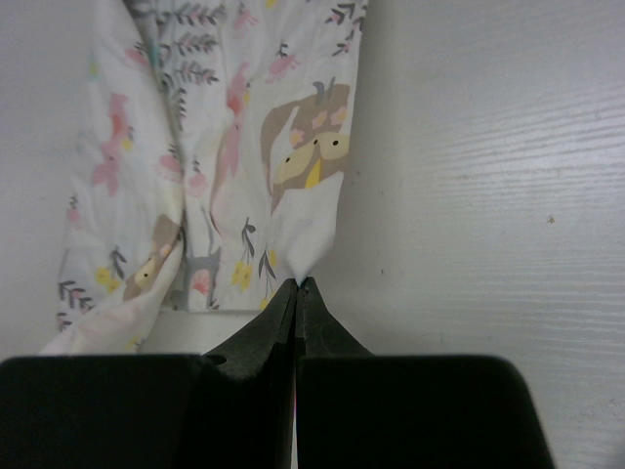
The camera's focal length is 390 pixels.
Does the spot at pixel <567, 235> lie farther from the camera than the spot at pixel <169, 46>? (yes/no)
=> no
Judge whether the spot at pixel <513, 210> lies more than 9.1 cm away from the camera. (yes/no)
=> yes
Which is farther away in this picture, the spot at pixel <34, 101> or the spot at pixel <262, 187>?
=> spot at pixel <34, 101>
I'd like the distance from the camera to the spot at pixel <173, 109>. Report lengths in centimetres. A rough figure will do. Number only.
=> 27
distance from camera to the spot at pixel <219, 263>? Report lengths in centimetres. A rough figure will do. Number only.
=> 25
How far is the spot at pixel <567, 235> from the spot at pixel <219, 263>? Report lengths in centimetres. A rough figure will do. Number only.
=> 19
